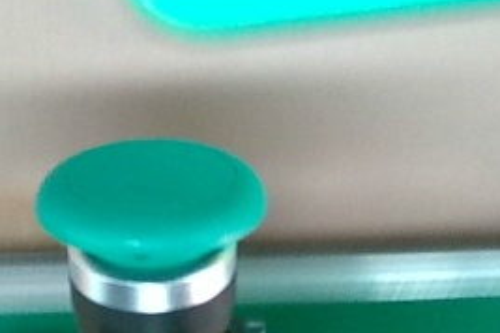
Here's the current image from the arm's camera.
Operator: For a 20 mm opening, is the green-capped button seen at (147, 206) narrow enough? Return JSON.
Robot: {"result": false}
